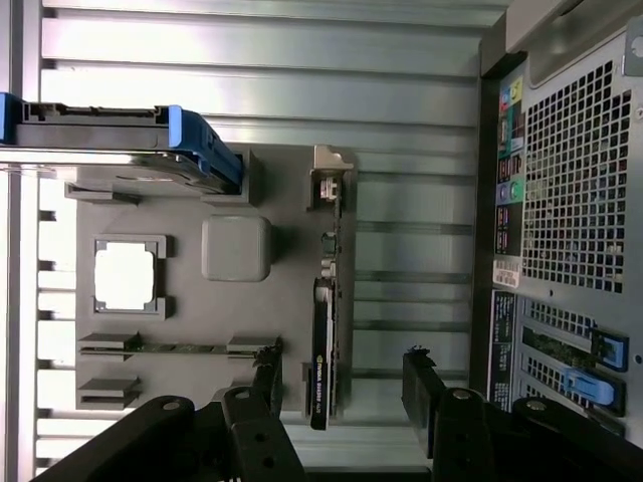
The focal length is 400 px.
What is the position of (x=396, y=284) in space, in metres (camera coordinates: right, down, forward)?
(0.061, 0.031, 0.317)

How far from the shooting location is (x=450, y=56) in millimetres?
312

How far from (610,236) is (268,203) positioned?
0.219 m

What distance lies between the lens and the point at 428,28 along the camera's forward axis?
31.1 centimetres

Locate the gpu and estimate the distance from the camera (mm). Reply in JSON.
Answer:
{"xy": [319, 351], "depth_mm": 237}

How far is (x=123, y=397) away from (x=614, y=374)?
0.305m

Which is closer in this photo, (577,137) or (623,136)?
(623,136)

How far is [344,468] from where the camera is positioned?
0.322 m

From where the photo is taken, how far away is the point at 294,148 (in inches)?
12.21

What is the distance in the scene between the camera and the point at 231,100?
0.313m

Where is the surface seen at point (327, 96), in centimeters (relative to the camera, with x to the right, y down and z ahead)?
(0.5, -11.8, 31.3)

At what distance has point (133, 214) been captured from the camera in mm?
306

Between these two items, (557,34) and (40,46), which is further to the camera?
(40,46)

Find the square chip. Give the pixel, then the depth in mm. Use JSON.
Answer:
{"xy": [125, 275], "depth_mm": 292}

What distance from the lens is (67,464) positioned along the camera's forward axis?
75 millimetres

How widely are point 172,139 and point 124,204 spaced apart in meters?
0.175

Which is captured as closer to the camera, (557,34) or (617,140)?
(617,140)

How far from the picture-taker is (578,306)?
8.11 inches

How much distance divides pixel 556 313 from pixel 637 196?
0.087 m
